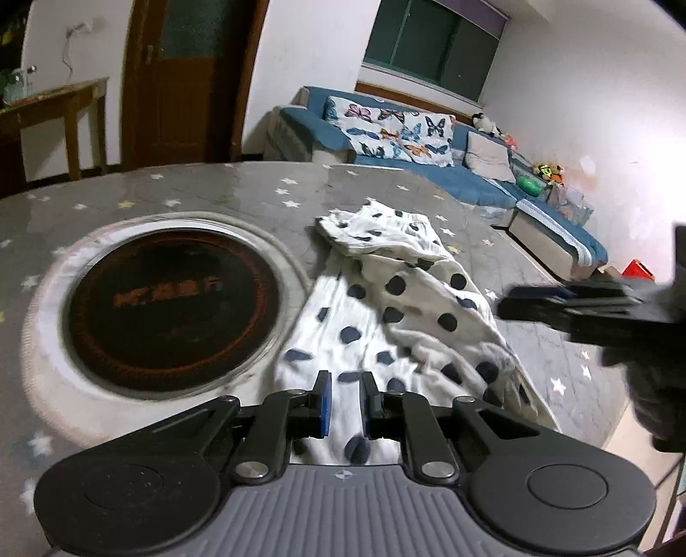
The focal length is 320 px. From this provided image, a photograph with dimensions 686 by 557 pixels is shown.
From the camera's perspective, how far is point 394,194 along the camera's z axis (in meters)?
0.59

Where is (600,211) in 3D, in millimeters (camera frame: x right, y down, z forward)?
(2352, -828, 2146)

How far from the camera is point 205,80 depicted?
1.65 m

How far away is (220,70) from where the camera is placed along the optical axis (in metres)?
1.65

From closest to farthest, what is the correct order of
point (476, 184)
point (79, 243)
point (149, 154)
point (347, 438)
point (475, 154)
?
point (347, 438), point (79, 243), point (149, 154), point (476, 184), point (475, 154)

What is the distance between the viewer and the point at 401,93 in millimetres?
2409

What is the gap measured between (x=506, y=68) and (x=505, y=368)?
3966 millimetres

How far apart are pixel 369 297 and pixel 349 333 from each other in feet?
0.18

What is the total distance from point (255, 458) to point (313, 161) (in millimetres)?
1505

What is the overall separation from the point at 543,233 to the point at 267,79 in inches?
91.73

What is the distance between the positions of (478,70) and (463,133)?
1.35 metres

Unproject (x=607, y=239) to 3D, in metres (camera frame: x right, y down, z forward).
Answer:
(2.400, -0.564, 2.141)

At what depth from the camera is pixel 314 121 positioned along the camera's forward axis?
1.50 metres

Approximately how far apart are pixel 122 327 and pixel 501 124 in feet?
12.78

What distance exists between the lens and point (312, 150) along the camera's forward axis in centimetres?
136.5

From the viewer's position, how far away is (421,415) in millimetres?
85

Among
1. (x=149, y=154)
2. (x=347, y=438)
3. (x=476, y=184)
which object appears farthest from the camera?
(x=476, y=184)

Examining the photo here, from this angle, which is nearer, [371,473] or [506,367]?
[371,473]

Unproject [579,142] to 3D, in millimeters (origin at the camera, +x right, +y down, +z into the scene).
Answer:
(2231, -1509, 2135)

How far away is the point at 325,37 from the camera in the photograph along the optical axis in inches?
62.94

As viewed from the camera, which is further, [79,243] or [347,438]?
[79,243]

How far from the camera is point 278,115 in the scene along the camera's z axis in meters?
1.72

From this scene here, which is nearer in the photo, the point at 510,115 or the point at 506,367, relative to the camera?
the point at 506,367
